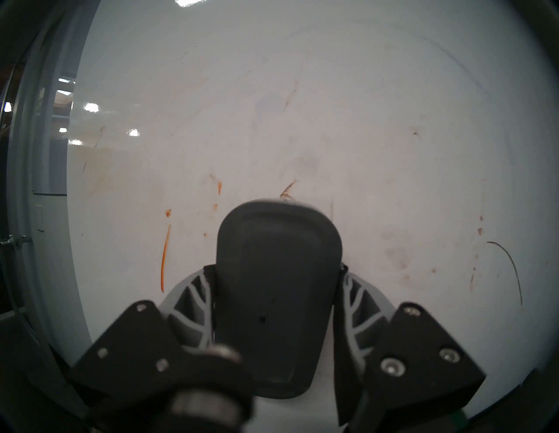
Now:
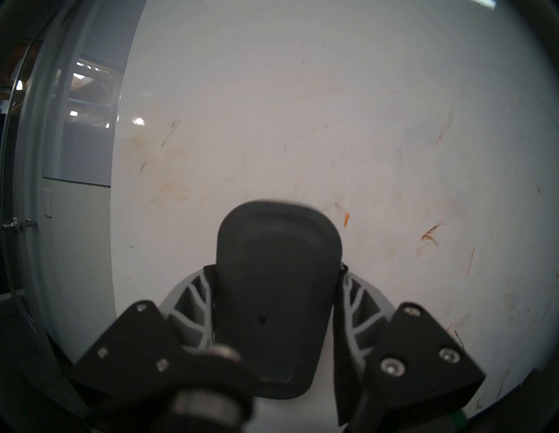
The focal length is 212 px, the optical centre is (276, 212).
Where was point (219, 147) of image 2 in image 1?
[129, 141]
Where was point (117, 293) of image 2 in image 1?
[77, 277]
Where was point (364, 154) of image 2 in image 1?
[227, 130]
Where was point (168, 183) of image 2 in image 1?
[99, 177]
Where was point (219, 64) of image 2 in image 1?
[129, 76]
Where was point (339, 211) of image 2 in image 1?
[213, 181]
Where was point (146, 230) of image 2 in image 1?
[89, 218]
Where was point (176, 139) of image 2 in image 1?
[103, 140]
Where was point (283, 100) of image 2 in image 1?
[168, 96]
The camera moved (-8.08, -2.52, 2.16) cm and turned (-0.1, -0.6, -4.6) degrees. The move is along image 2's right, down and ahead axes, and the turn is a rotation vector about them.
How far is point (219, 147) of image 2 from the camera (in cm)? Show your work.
Same point in image 1: (129, 141)
Lens distortion: too large to triangulate
Depth by eye ≈ 15.2 cm
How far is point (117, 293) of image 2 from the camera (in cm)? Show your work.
Same point in image 1: (77, 277)
Lens distortion: too large to triangulate
Depth by eye ≈ 20.0 cm
